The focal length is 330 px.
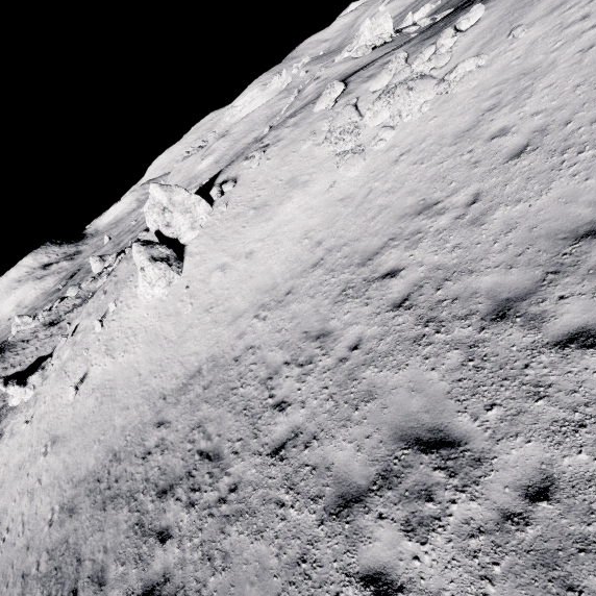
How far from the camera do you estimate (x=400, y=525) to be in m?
4.68

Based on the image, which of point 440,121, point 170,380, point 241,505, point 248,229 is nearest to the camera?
point 241,505

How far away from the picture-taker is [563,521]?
3.59 m

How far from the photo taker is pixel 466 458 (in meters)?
4.60

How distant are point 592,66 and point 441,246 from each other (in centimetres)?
482

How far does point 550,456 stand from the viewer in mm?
3982

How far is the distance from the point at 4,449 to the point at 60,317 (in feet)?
94.6

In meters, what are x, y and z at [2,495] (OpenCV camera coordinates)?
(-13.56, 9.04, 15.05)

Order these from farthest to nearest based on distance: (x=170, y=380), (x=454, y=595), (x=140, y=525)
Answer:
(x=170, y=380), (x=140, y=525), (x=454, y=595)

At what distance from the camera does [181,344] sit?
14028mm

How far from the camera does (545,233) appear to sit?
5817 mm

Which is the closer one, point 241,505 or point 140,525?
point 241,505

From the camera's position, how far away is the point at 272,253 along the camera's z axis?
13.5 metres

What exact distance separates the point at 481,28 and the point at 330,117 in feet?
21.5

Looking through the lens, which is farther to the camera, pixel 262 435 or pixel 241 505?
pixel 262 435

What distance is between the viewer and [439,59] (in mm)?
12229

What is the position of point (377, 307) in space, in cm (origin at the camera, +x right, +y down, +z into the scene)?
(184, 22, 779)

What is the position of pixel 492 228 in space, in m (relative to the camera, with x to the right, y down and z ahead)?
(3.89, -1.39, 6.76)

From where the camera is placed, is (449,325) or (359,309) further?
(359,309)

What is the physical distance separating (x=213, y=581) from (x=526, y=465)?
19.3ft

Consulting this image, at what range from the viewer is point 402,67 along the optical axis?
13.6m

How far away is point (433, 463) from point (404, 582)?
1.49 meters

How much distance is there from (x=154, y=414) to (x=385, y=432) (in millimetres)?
9541
